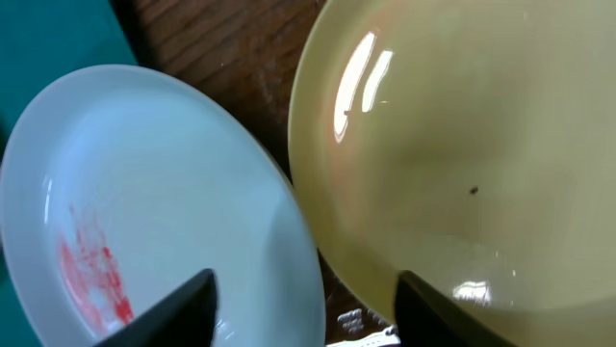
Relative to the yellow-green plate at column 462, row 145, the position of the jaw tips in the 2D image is lower.
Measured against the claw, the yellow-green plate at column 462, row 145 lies right.
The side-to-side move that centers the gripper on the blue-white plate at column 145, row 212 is 0.084 meters left.
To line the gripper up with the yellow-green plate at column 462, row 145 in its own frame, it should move 0.067 meters right and 0.027 meters up.
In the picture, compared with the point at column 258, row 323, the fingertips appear higher.
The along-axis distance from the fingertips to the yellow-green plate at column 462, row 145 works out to 0.054 meters.
